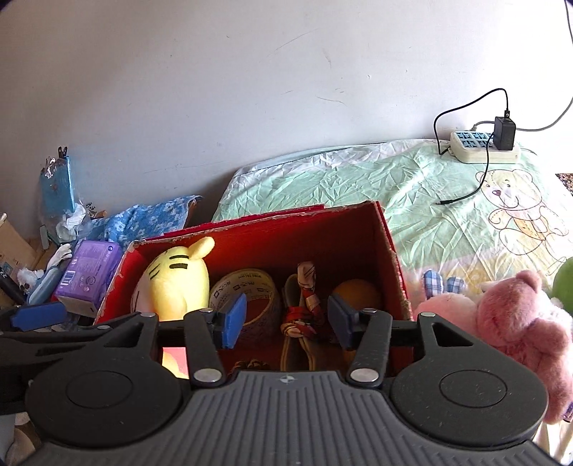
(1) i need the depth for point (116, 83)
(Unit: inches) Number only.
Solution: 19.5
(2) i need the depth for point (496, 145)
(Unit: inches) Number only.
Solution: 16.0
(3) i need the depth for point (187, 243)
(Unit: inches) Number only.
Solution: 10.8
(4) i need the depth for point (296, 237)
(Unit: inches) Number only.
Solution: 10.6
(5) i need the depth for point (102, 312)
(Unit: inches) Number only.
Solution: 8.7
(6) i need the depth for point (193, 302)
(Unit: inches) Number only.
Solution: 9.1
